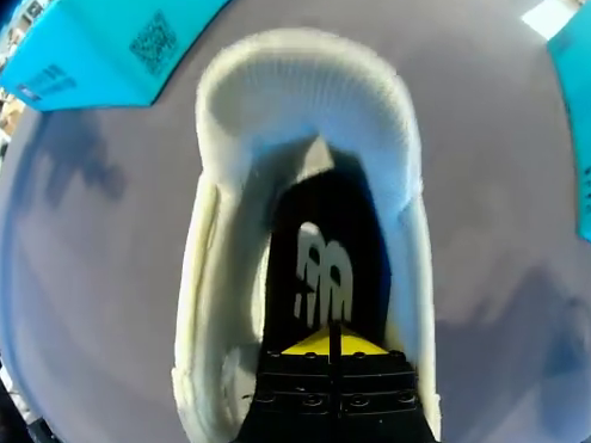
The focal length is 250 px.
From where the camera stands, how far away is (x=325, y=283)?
0.12 m

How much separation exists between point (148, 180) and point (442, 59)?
26.0 cm

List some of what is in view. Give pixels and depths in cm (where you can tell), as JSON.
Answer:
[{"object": "padded heel collar", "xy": [309, 90]}, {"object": "dark insole", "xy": [326, 270], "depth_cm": 12.5}]

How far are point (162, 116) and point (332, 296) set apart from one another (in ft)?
0.62

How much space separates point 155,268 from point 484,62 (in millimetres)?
333

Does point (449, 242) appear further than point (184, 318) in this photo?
Yes

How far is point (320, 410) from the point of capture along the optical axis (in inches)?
2.22

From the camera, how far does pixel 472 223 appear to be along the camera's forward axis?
0.458 feet

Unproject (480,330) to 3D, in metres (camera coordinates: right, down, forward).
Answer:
(0.128, 0.077, 0.129)

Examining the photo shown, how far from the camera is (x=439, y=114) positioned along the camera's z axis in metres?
0.15

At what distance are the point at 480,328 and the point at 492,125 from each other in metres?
0.16

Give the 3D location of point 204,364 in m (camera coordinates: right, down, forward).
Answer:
(-0.032, 0.046, 0.070)

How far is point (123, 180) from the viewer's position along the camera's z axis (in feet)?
0.56

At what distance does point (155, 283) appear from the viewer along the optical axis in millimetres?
158

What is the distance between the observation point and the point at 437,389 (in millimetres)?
127

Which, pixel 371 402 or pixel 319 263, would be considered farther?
pixel 319 263

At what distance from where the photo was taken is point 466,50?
15.7 cm

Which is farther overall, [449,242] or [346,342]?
[449,242]
